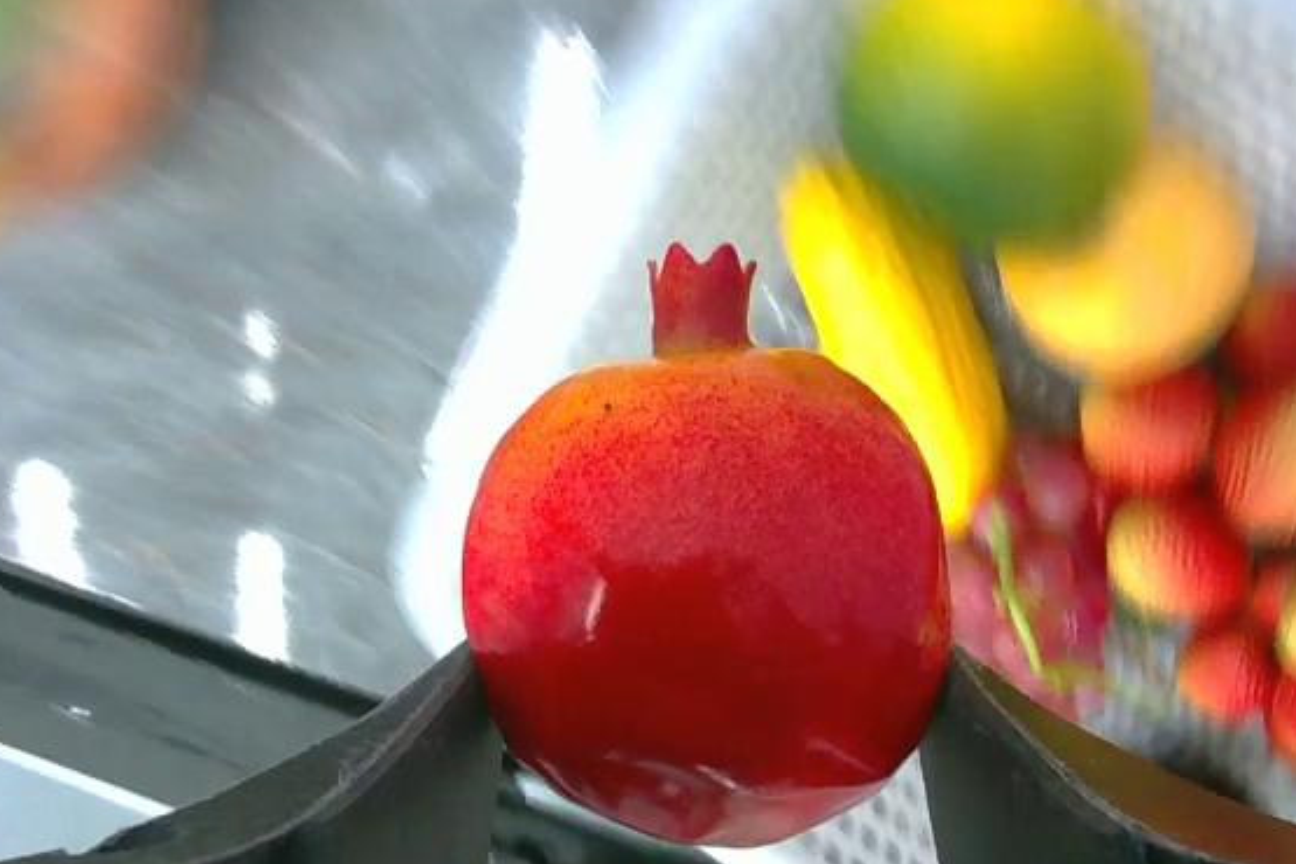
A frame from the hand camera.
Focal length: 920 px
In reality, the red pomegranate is 7.0 centimetres wide.
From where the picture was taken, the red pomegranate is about 11.1 centimetres away.
